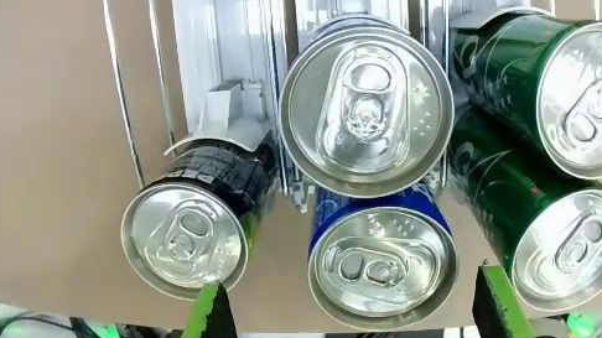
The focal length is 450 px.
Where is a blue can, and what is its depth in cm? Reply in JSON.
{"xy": [383, 269], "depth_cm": 14.6}
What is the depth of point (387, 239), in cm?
14.3
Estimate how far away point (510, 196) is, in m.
0.158
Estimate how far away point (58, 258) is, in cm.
32.7
